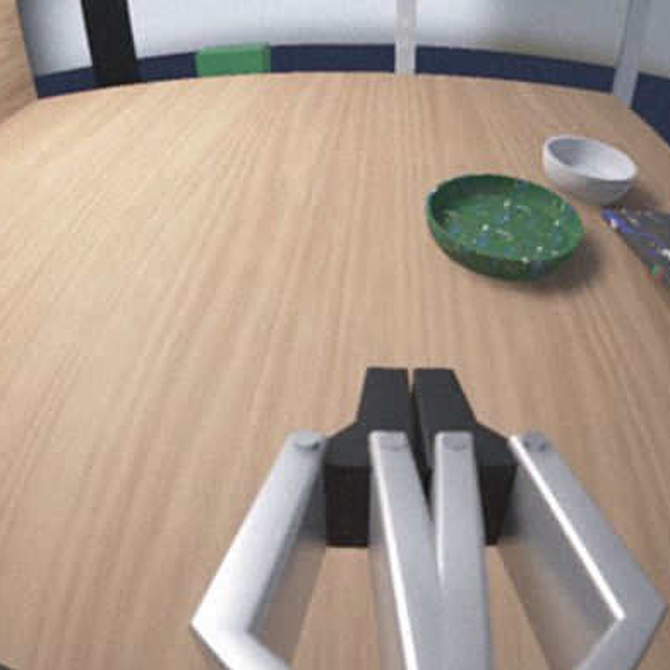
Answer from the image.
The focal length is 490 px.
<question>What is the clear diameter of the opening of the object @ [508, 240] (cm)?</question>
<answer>13 cm</answer>
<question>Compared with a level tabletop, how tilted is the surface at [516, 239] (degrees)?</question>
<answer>0 deg</answer>
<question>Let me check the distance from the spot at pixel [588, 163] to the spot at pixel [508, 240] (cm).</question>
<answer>21 cm</answer>
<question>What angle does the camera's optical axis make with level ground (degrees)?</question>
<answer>46 deg</answer>
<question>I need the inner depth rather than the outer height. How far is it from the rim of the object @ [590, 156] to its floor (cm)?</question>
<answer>3 cm</answer>
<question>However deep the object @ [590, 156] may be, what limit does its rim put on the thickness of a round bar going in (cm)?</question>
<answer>10 cm</answer>
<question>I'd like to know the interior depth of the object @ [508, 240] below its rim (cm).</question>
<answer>2 cm</answer>
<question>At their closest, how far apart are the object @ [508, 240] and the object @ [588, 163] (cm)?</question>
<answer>4 cm</answer>
